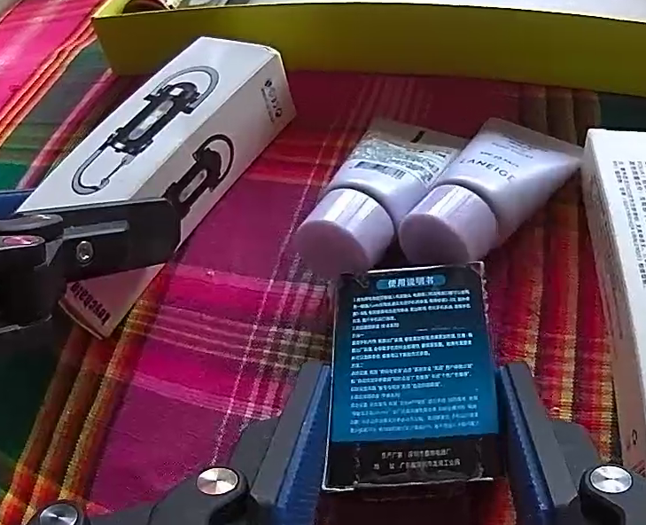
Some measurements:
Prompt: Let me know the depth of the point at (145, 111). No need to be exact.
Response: Depth: 17 cm.

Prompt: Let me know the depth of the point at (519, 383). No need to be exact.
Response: Depth: 10 cm.

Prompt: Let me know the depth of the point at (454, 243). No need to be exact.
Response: Depth: 13 cm.

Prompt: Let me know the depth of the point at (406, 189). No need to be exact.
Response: Depth: 15 cm.

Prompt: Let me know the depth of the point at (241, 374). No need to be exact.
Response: Depth: 14 cm.

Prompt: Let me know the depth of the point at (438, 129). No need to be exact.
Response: Depth: 18 cm.

